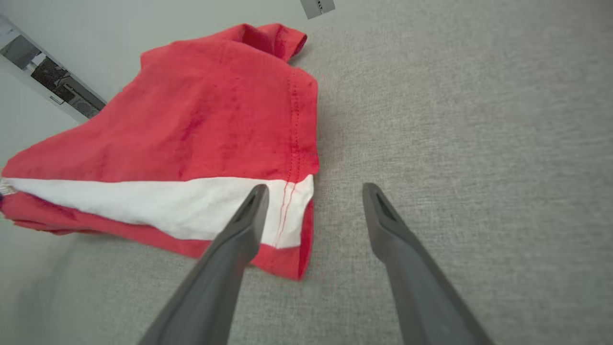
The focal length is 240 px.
Find the depth of the spot at pixel (158, 33). [inches] The camera is 28.4 in from the spot at pixel (158, 33).
What's the z-distance of the spot at pixel (162, 106) from the camera in inches? Around 6.1 in.
Now determine: the spot at pixel (79, 201) or the spot at pixel (423, 261), which is farther from the camera? The spot at pixel (79, 201) is more distant.
